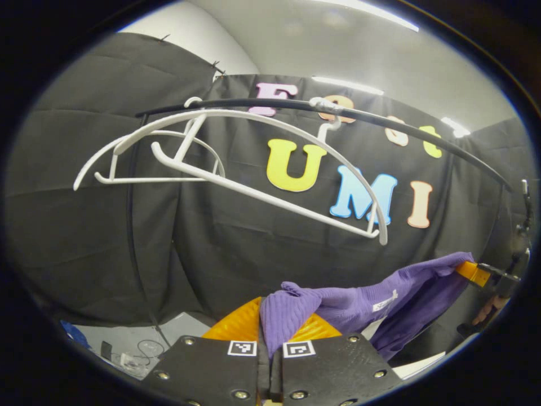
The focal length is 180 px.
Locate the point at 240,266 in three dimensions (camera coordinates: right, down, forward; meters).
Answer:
(-0.158, 0.386, 0.901)

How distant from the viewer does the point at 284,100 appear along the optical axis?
0.238 meters

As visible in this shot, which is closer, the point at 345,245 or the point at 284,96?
the point at 345,245

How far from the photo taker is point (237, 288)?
0.893 m

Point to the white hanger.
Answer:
[266, 169]

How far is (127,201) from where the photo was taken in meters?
0.391

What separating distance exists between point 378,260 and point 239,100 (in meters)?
1.005

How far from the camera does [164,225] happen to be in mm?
875

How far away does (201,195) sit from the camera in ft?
3.119

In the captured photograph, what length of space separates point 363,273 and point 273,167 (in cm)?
81.9

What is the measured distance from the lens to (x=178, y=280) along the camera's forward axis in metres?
0.913

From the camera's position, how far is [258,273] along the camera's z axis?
0.884m

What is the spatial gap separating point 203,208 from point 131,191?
55.9 centimetres

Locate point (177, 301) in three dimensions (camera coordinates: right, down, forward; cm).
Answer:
(-60.8, 73.2, 89.2)

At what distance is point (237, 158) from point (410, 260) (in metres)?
1.235

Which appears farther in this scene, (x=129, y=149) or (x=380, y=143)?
(x=380, y=143)

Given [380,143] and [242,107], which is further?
[242,107]

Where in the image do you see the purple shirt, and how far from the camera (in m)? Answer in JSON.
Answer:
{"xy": [357, 301], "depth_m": 0.169}

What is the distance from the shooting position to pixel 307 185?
0.930 metres
